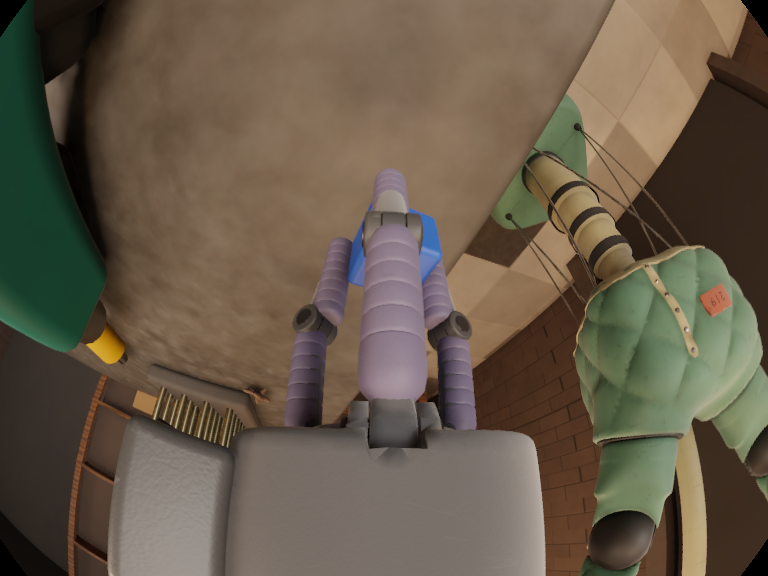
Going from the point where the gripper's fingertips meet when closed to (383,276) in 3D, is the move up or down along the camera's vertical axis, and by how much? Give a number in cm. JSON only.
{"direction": "down", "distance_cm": 1.9}

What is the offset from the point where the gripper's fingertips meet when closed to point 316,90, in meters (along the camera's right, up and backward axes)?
(-0.046, 0.110, -0.018)

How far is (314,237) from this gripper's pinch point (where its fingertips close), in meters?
0.134

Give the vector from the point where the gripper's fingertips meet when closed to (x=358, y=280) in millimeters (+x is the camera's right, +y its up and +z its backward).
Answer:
(-12, -18, 6)

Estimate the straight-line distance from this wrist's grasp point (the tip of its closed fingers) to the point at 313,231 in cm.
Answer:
13.1

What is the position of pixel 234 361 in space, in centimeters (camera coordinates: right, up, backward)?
(-28.5, -14.0, -46.2)

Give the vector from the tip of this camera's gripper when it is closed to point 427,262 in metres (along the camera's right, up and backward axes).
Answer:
(0.017, -0.011, 0.015)

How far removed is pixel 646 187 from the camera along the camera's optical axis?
3.032 ft

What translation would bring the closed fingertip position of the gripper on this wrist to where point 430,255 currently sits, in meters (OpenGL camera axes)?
(0.018, -0.008, 0.018)

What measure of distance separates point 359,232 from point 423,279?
3.8cm

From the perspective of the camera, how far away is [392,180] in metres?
0.103

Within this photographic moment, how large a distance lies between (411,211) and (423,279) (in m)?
0.032

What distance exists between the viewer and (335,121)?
165 mm

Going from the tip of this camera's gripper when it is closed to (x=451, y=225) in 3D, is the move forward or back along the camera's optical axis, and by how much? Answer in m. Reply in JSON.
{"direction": "forward", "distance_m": 0.103}

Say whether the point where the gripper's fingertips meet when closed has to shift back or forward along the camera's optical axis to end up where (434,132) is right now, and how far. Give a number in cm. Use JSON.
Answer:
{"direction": "forward", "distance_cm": 4.1}

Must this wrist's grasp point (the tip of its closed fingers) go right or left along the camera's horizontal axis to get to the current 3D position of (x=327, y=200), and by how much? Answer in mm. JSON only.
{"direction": "left", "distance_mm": 47}

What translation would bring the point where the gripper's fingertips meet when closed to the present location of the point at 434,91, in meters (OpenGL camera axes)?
(0.032, 0.108, -0.018)

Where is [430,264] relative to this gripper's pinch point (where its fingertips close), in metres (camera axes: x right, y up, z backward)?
(0.019, -0.011, 0.015)

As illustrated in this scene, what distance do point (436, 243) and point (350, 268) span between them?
40mm

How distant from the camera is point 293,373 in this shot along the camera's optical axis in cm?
9.5
